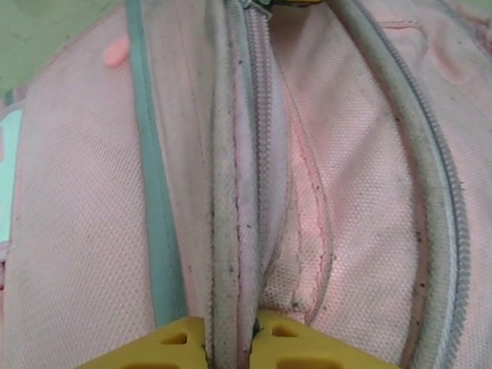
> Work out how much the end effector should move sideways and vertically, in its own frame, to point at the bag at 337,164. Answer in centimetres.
It's 3.1 cm right and 2.7 cm up in the gripper's frame.
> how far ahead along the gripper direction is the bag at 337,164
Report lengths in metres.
About 0.035 m.
